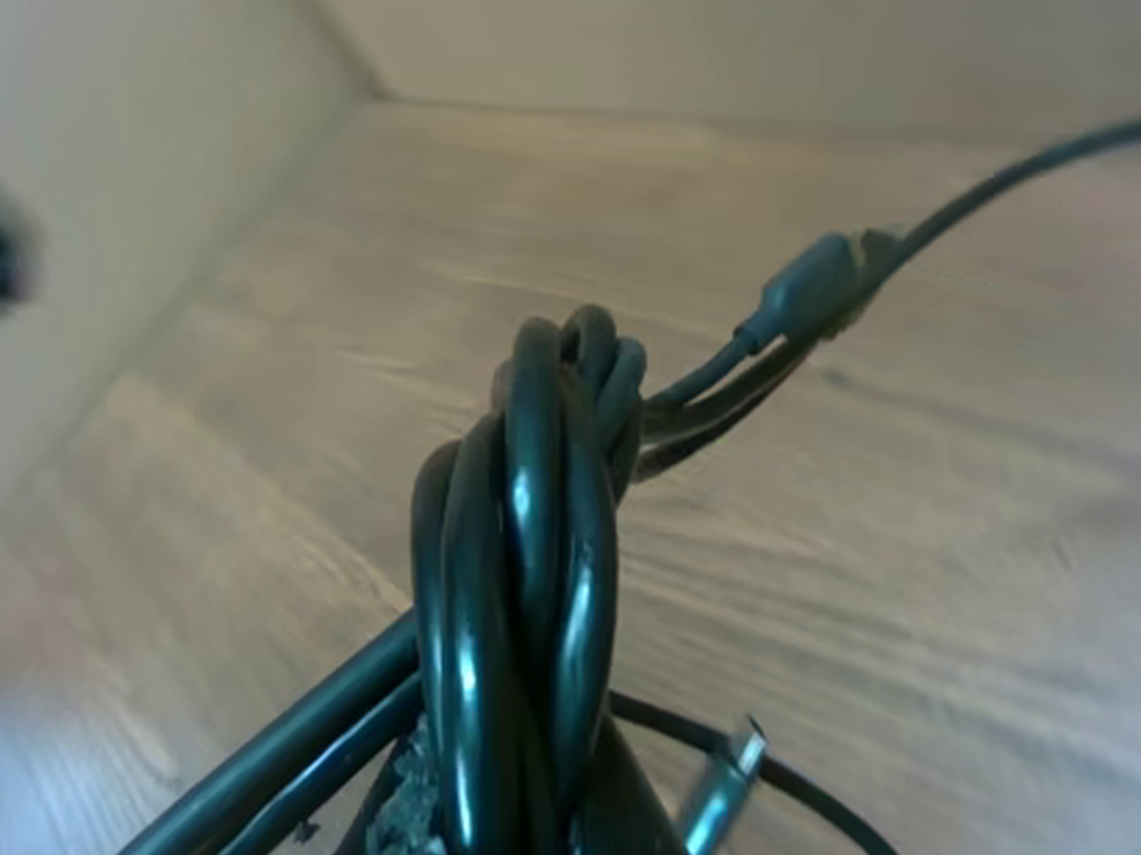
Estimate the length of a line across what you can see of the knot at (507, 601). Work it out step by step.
Physical size ≈ 1.7 cm
Opposite edges: (415, 589), (613, 616)
Size in pixels = √((613 − 415)² + (616 − 589)²) = 200 px
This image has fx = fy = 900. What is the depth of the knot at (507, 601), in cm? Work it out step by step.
Depth = focal length × physical size / size in pixels = 900 × 1.7 / 200 = 7.7 cm
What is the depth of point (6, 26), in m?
0.766
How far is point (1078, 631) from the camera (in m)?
0.329
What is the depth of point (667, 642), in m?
0.413
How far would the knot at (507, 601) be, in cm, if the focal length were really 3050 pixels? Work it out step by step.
Depth = focal length × physical size / size in pixels = 3050 × 1.7 / 200 = 25.9 cm
